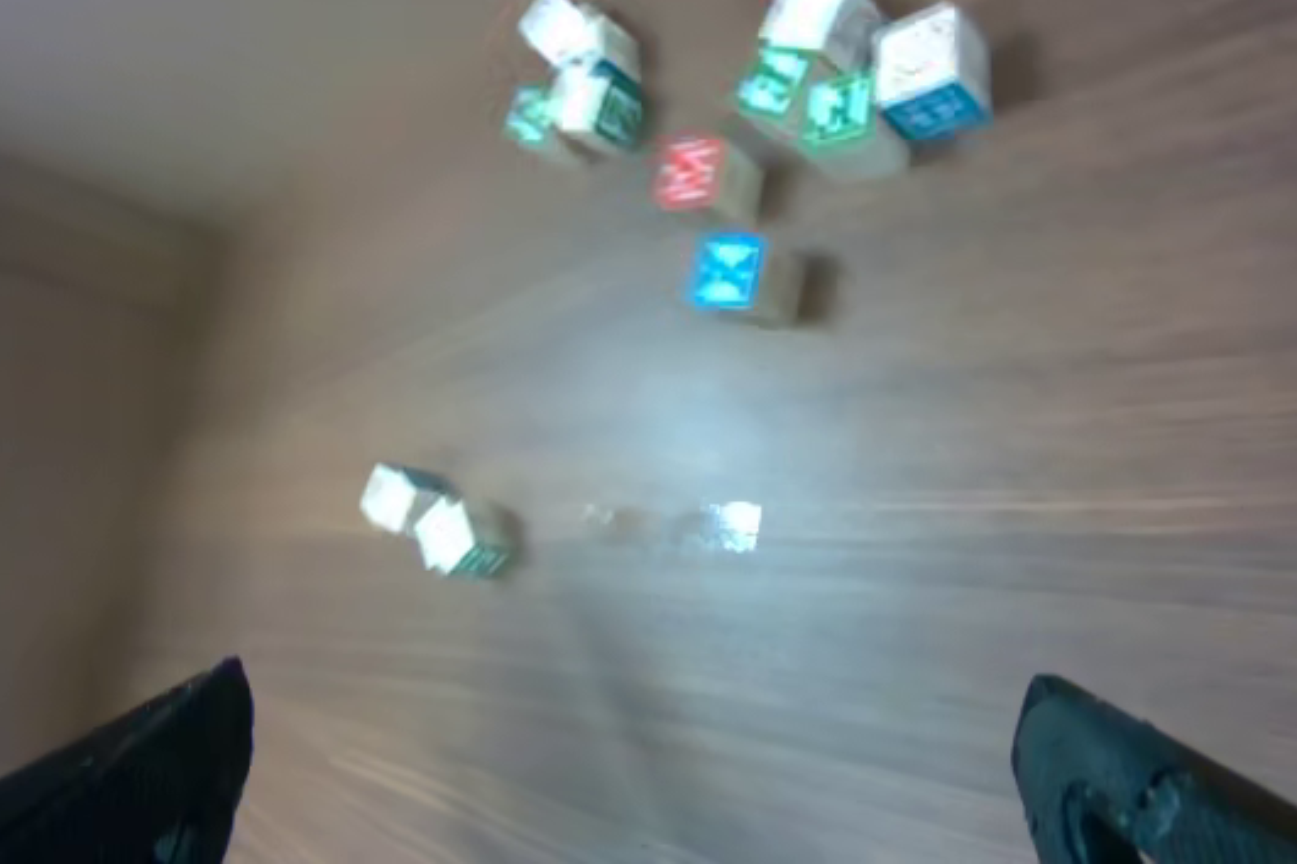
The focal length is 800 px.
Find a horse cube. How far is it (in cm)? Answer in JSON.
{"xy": [708, 177], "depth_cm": 34.3}
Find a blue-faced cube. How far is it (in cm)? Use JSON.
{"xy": [931, 52], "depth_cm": 27.9}
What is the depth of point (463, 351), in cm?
50.3
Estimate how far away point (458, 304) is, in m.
0.519
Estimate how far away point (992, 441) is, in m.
0.268
